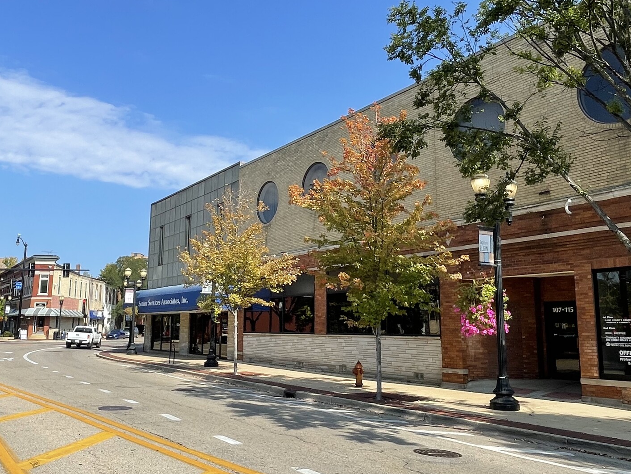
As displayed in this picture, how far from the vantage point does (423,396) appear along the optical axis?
1500cm

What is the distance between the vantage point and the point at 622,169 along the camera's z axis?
13.8 m

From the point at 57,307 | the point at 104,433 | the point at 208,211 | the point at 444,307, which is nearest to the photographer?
the point at 104,433

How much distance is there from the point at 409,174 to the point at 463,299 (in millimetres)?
3554

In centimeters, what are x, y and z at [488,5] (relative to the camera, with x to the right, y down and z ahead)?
(335, -450, 1111)

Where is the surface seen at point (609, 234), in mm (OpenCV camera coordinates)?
(7029, -60, 13873)

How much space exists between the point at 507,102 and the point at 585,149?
2.85m

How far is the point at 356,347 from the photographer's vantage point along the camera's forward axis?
20.6m

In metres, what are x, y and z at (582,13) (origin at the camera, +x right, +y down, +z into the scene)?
(4.69, -3.94, 10.21)

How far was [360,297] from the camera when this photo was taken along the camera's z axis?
1448 cm

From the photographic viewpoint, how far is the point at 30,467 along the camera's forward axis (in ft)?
21.4

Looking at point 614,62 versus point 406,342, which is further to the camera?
point 406,342

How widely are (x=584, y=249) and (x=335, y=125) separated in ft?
37.8

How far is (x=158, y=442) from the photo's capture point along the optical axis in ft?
27.3

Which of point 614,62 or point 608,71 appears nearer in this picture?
point 608,71

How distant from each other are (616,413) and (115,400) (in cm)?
1133

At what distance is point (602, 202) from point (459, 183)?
15.2ft

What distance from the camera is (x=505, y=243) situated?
52.9 ft

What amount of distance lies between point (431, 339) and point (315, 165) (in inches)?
373

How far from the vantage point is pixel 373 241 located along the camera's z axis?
566 inches

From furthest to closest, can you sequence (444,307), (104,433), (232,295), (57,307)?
1. (57,307)
2. (232,295)
3. (444,307)
4. (104,433)

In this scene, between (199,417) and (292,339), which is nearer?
(199,417)

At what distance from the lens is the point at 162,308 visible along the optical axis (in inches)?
1230
